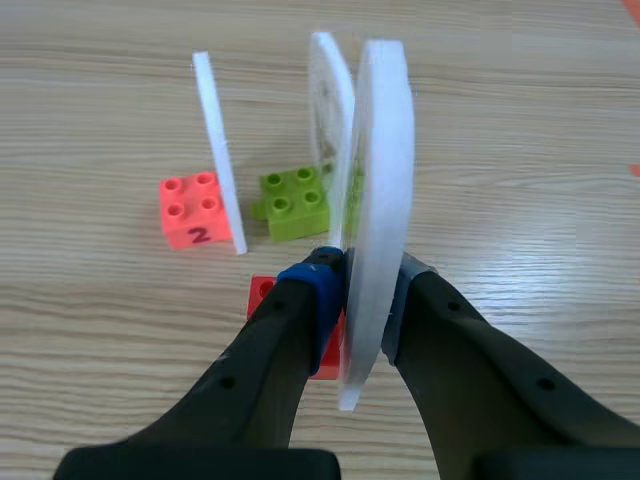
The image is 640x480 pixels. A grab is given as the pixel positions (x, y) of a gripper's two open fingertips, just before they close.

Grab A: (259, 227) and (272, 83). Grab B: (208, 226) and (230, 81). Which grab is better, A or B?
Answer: B

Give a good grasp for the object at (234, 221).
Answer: [[186, 152], [254, 142]]

